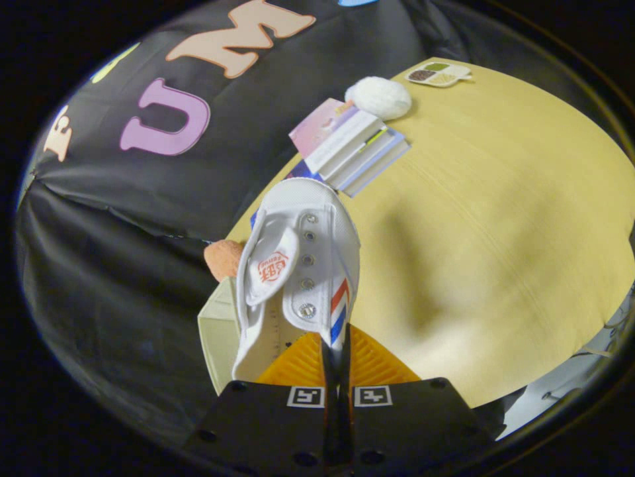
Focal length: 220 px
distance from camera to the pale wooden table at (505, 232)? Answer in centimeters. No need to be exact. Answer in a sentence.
By my estimate, the pale wooden table at (505, 232) is 20 centimetres from the camera.
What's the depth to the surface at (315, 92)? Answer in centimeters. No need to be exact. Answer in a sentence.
The range from the camera to the surface at (315, 92) is 54 centimetres.
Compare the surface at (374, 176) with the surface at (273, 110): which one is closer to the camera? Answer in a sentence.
Of the two, the surface at (374, 176) and the surface at (273, 110), the one nearest the camera is the surface at (374, 176).
